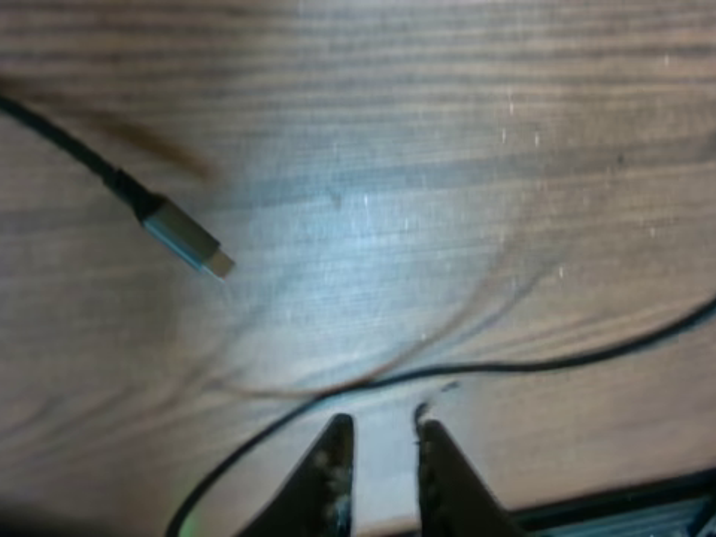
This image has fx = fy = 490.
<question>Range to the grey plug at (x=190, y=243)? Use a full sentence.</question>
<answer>The distance between the lens and the grey plug at (x=190, y=243) is 17.3 cm.</answer>
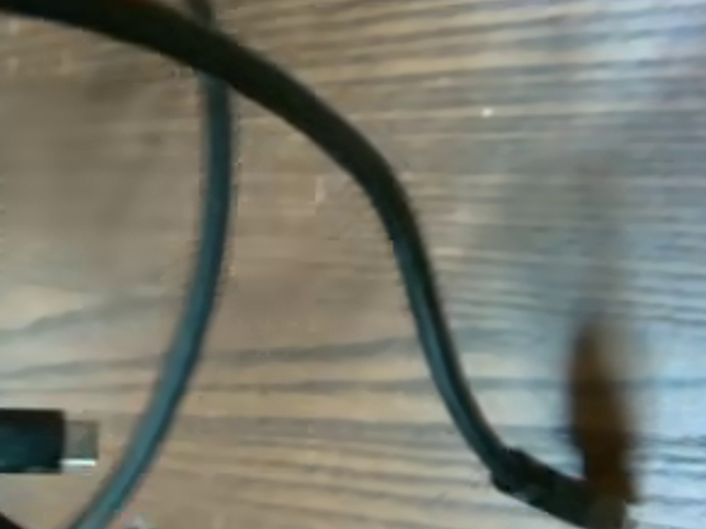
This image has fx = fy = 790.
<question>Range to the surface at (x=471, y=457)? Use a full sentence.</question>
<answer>The distance between the lens and the surface at (x=471, y=457) is 19.1 cm.</answer>
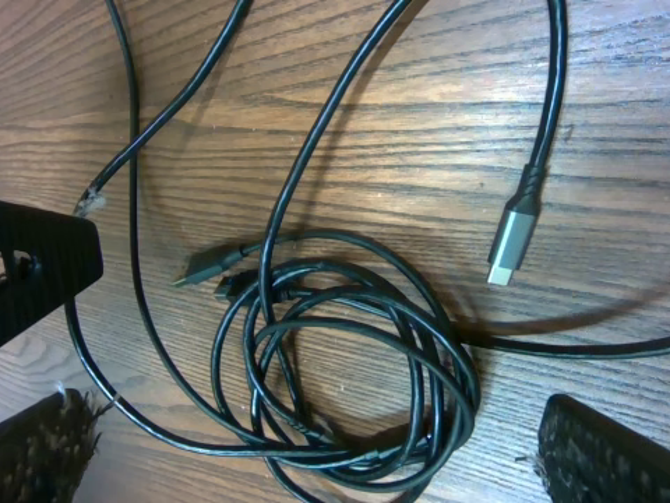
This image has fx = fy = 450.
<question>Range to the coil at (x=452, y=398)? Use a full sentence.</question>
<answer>The distance between the lens and the coil at (x=452, y=398) is 17.6 cm.</answer>
